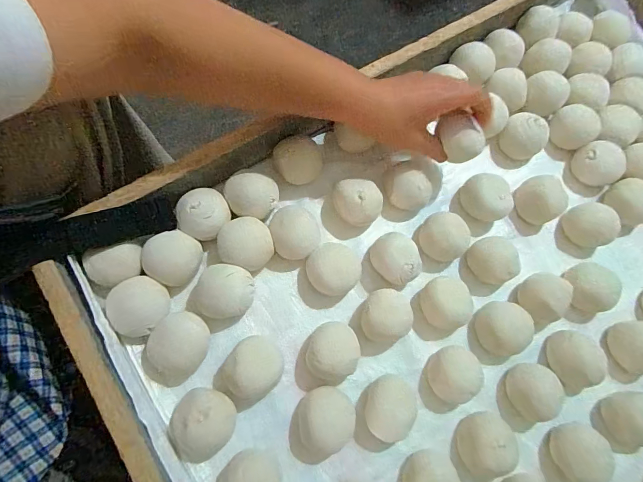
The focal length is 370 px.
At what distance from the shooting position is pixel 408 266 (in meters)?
0.377

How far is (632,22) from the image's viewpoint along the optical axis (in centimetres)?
47.3

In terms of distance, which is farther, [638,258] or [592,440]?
[638,258]

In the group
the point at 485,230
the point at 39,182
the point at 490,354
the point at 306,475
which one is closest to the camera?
the point at 39,182

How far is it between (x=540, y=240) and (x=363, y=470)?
32.8 centimetres

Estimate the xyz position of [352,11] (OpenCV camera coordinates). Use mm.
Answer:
(95, -697, 1089)

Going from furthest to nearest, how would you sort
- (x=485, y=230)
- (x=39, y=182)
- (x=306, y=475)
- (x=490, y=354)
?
1. (x=485, y=230)
2. (x=490, y=354)
3. (x=306, y=475)
4. (x=39, y=182)

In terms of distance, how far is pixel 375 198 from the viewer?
38.6 centimetres

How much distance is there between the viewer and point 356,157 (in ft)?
1.444

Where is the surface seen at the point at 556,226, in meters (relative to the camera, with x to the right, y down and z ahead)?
(0.290, -0.018, 0.450)

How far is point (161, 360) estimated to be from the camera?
1.133 feet

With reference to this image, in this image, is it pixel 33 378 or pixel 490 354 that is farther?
pixel 490 354

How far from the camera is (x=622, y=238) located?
18.12 inches

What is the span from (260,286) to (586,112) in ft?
1.491

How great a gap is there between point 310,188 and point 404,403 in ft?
0.804

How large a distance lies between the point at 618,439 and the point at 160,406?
1.541 ft

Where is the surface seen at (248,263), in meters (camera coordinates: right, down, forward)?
(-0.075, 0.022, 0.379)

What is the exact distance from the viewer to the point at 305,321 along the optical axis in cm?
39.4

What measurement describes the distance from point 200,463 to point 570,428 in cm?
37.4

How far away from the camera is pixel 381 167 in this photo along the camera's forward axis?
44.1 cm

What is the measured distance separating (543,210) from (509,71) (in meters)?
0.184

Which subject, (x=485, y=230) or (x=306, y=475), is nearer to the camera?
(x=306, y=475)

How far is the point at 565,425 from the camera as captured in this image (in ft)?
1.286
